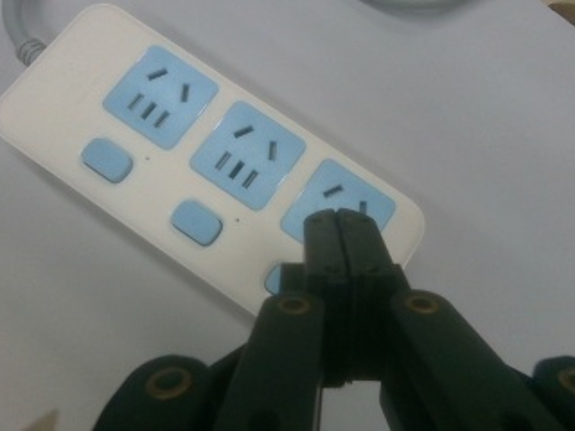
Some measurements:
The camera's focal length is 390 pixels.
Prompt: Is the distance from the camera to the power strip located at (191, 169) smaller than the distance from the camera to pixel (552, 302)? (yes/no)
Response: Yes

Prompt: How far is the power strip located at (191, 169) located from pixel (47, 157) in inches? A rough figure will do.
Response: 2 in

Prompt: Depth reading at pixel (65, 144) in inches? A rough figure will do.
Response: 6 in

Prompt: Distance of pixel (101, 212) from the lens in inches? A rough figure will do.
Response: 7 in

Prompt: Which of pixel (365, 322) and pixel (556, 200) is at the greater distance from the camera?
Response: Pixel (556, 200)

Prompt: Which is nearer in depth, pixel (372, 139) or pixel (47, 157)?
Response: Pixel (47, 157)

